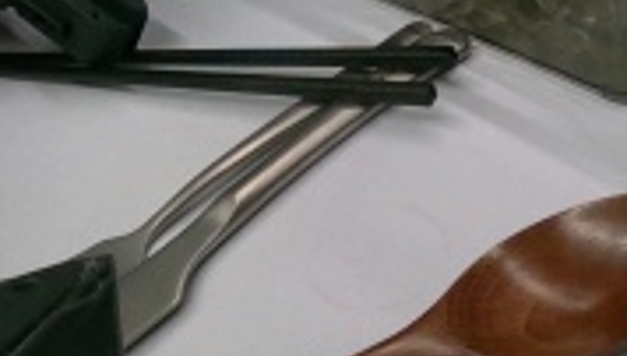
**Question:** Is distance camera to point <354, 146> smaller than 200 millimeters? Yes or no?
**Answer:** no

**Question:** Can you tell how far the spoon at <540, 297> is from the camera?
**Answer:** about 167 millimeters

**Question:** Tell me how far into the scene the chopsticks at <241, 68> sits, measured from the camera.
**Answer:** about 294 millimeters

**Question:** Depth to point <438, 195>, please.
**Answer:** about 220 millimeters

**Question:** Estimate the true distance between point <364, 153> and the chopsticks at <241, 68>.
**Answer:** about 75 millimeters

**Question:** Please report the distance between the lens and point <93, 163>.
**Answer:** about 272 millimeters

